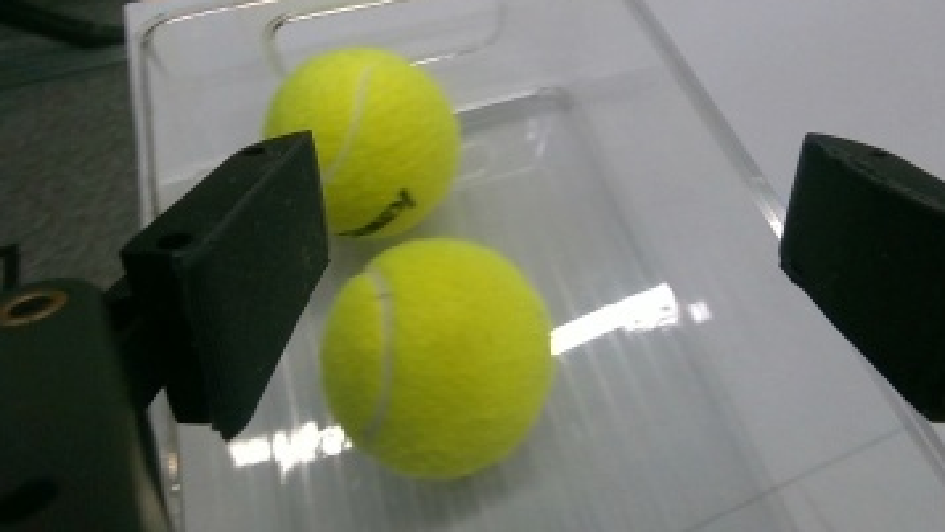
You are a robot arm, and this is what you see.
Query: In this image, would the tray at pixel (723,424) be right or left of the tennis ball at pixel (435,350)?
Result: right
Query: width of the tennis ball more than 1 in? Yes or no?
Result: Yes.
